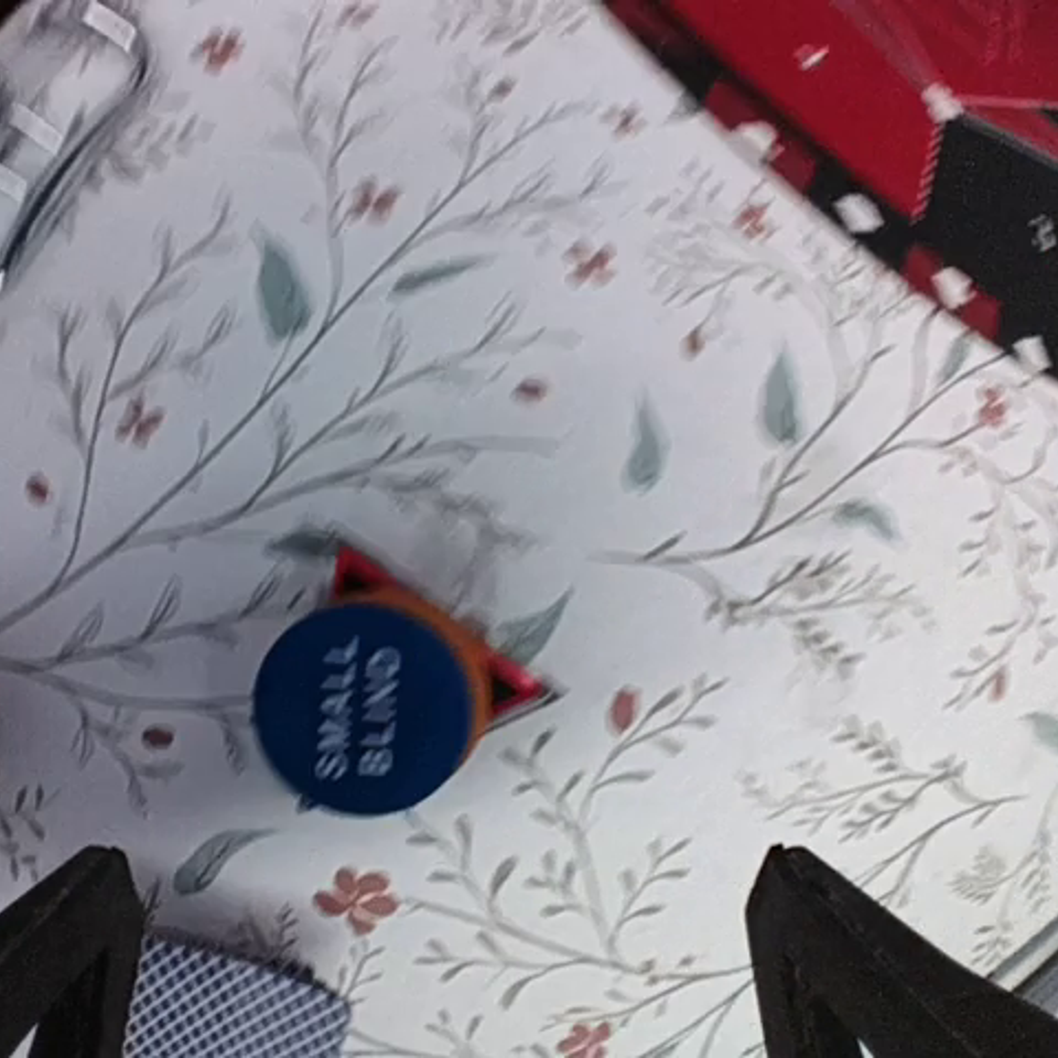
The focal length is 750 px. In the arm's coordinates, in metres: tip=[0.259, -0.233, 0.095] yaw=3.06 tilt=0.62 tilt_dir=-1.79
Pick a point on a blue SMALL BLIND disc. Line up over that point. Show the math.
Blue SMALL BLIND disc: at (364, 713)
Spot straight below the gripper: (416, 803)
Error right in the image ~ -0.012 m
Error up in the image ~ 0.020 m
Image right, in the arm's axes = (cos(yaw), sin(yaw)) = (cos(3.06), sin(3.06)) = (-0.997, 0.082)
Image up, in the arm's axes = (-sin(yaw), cos(yaw)) = (-0.082, -0.997)
Move = error right * image right + error up * image up = -0.012 * (-0.997, 0.082) + 0.020 * (-0.082, -0.997) = (0.010, -0.021) m
New position = tip + move = (0.259, -0.233) + (0.010, -0.021) = (0.269, -0.254) m
Length of the move = sqrt(0.010**2 + (-0.021)**2) = 0.023 m
Already lined up (within 0.02 m)? 0.023 >= 0.02, so no
